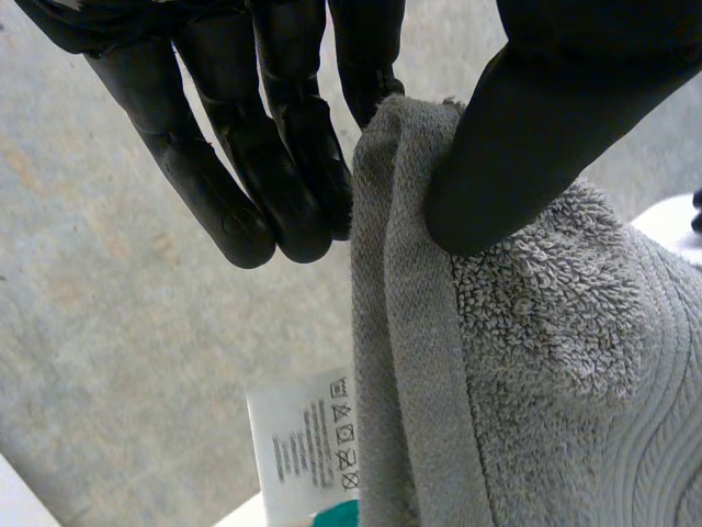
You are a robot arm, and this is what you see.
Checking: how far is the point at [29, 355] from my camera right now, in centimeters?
56.8 cm
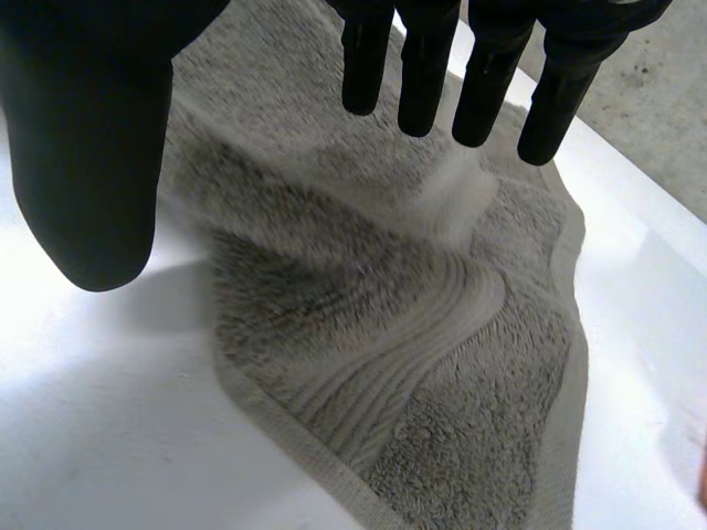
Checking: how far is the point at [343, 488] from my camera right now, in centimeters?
11.6 cm
